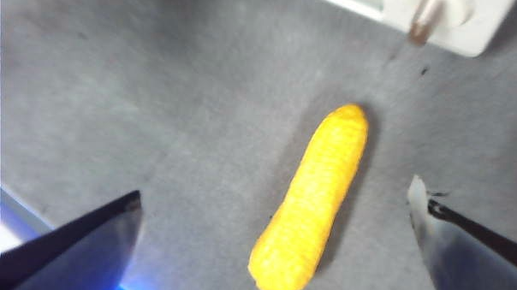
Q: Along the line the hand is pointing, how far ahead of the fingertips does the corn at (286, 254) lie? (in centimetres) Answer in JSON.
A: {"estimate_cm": 7.9}
